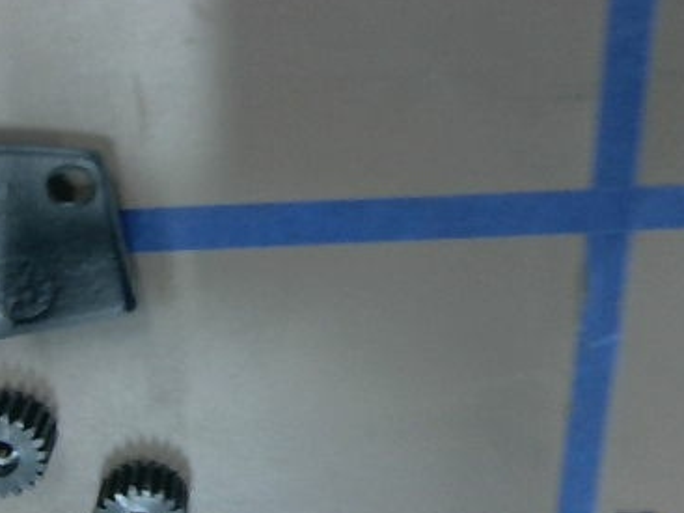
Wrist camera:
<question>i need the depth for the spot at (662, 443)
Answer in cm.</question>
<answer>21.7 centimetres.</answer>
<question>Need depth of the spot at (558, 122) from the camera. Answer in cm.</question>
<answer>18.5 centimetres.</answer>
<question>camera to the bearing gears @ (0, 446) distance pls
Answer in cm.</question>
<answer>19.0 centimetres.</answer>
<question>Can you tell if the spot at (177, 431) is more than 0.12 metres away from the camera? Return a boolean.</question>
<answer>True</answer>
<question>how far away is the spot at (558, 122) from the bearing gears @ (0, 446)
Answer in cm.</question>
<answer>14.1 centimetres.</answer>
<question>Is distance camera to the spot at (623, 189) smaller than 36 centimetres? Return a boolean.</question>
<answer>True</answer>
